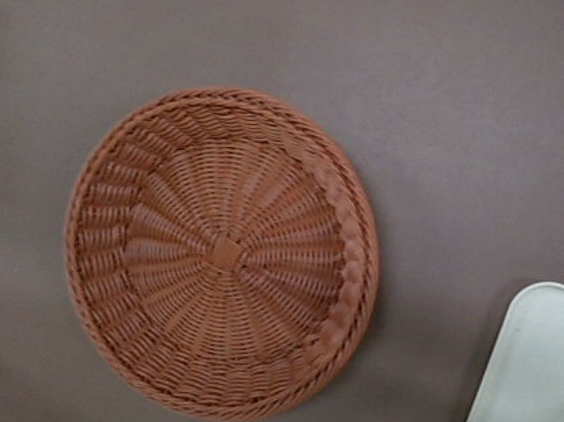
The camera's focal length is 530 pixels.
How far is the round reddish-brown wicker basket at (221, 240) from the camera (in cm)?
46.6
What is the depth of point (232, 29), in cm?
49.1
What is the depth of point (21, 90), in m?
0.536
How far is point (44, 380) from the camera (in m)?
0.568
